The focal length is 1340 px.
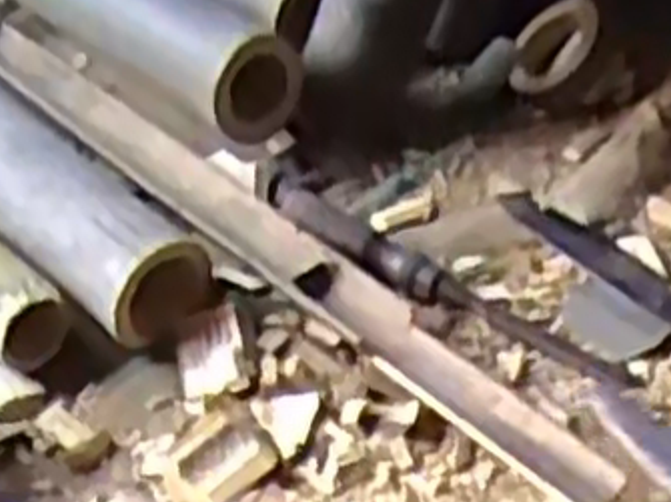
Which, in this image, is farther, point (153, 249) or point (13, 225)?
point (13, 225)

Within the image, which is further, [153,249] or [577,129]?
[577,129]

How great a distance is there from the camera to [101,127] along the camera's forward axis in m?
0.928

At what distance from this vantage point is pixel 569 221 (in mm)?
805

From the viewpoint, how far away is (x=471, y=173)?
2.759 feet

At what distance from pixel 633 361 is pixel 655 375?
14 millimetres

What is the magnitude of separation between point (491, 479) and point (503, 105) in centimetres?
31.3

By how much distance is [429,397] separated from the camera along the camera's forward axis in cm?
69.0

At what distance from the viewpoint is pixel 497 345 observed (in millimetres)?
746

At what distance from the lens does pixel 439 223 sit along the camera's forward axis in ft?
2.671

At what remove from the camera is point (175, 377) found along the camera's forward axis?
2.489 ft

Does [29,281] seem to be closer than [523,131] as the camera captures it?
Yes

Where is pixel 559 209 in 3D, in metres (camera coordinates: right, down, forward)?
(0.132, -0.024, 0.812)

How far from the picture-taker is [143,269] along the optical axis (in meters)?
0.733

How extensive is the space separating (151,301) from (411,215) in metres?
0.178

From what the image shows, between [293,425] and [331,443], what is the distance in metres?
0.024

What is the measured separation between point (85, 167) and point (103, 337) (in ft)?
0.366

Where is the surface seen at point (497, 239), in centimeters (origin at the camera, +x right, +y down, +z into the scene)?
(9.4, -0.6, 79.9)

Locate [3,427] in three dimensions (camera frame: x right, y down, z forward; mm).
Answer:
(-189, 100, 742)

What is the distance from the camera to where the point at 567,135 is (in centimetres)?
84.2

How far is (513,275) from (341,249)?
3.92 inches
